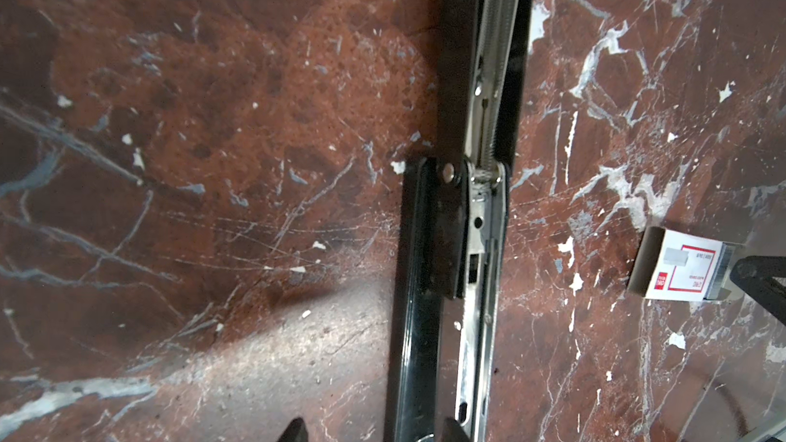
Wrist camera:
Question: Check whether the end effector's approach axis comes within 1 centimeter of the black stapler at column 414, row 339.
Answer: No.

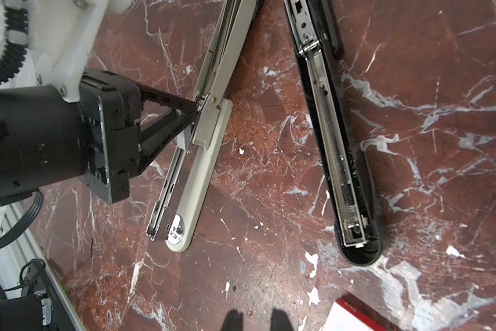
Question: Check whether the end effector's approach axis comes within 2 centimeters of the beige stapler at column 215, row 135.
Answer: No.

